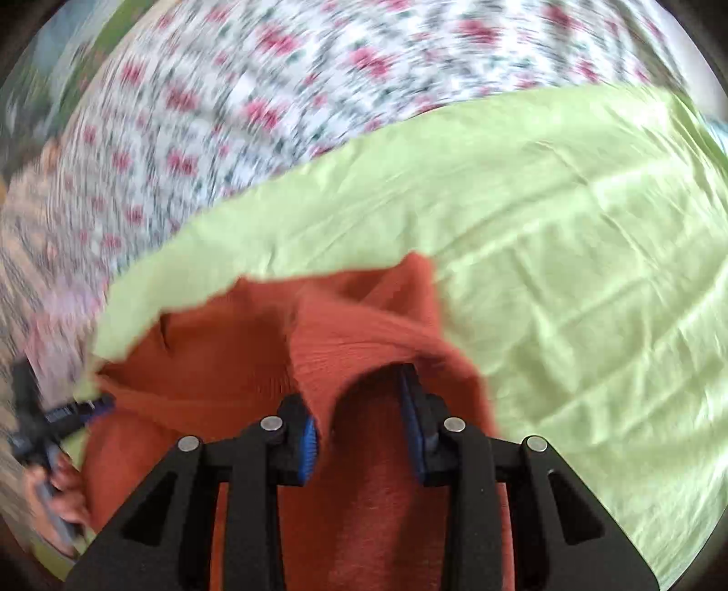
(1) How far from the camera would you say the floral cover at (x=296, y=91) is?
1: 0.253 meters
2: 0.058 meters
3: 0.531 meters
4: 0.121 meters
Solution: 1
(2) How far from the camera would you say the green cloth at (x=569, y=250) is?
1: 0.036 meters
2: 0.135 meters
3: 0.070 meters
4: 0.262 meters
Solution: 2
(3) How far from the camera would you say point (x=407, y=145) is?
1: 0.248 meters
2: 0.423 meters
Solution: 1
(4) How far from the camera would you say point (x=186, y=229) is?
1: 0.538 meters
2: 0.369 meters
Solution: 2
